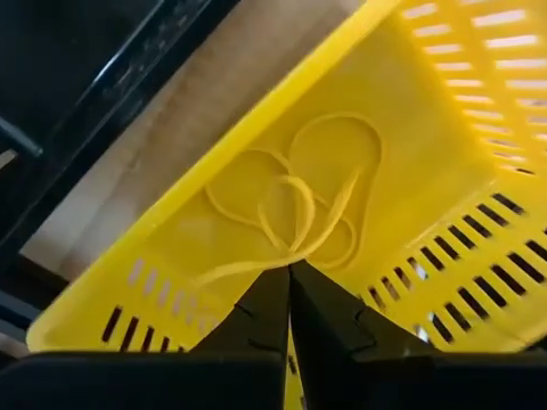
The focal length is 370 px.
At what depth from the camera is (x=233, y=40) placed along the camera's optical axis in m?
0.121

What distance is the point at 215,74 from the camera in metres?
0.126

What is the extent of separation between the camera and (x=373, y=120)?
138 mm

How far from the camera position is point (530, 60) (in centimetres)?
9.4

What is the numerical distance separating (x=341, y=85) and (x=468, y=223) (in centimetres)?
7.8

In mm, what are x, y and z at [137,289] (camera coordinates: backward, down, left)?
(-136, 32, 52)

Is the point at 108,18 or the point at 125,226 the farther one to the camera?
the point at 125,226

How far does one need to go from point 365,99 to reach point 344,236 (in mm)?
57

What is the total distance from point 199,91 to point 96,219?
6.7 centimetres

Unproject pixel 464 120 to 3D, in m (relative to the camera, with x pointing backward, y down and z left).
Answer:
(-0.139, -0.031, -0.070)

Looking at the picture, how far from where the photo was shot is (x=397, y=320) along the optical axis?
0.148 m

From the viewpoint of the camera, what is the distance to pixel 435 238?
15.9cm

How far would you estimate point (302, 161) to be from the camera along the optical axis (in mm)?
141

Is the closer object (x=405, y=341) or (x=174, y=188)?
(x=405, y=341)

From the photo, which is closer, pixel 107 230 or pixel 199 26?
pixel 199 26

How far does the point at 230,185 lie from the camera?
0.142m

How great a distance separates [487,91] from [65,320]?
0.141 m

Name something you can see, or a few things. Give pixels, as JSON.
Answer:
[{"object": "tan rubber band", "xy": [288, 203]}]
